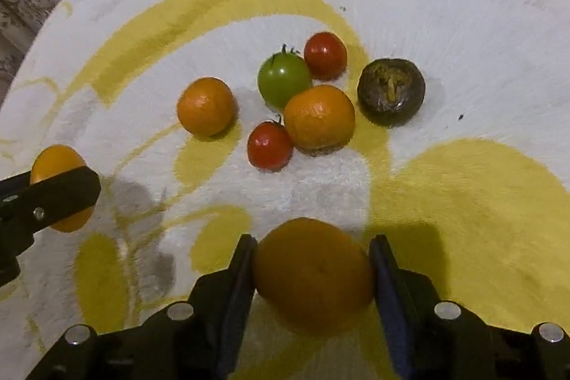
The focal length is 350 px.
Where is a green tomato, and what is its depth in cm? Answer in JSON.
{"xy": [284, 75], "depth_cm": 19.9}
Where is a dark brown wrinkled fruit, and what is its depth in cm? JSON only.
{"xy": [392, 85], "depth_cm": 18.2}
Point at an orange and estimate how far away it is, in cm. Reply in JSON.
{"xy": [313, 271], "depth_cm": 9.8}
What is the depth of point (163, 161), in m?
0.227
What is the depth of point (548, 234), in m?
0.151
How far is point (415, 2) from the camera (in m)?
0.229
